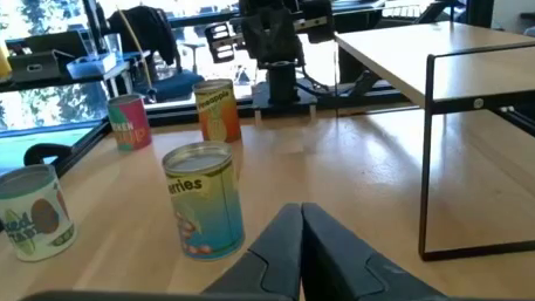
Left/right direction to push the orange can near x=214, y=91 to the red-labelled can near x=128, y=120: left.
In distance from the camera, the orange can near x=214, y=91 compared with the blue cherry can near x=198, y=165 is farther.
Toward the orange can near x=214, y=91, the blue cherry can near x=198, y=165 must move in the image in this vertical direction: up.
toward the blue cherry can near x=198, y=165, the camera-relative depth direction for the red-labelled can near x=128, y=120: closer
